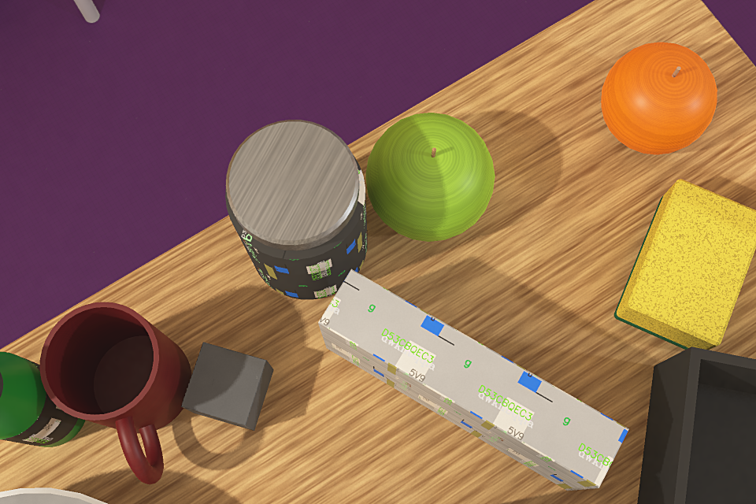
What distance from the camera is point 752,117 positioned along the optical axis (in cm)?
64.9

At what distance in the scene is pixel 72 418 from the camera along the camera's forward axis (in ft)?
1.868

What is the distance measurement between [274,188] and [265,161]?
17 mm

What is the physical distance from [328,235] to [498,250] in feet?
0.550

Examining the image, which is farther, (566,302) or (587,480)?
(566,302)

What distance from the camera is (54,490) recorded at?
52.0 centimetres

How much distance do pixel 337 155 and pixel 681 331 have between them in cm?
24.6

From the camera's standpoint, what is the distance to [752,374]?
0.540 meters

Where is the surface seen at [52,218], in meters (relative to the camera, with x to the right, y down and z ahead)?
(-0.575, -0.059, 1.623)

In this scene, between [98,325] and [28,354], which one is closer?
[98,325]

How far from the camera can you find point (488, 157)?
0.581 metres

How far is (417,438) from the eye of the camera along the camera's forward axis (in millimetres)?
590

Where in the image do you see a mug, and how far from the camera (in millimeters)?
(113, 373), 597 millimeters

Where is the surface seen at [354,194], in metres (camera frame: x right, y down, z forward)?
(-0.013, -0.031, 0.499)

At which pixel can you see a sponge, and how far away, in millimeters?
(690,268), 580 millimeters

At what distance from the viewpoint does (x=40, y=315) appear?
1.576 m

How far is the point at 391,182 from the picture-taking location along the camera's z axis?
565 mm

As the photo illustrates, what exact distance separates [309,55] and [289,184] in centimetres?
125.4
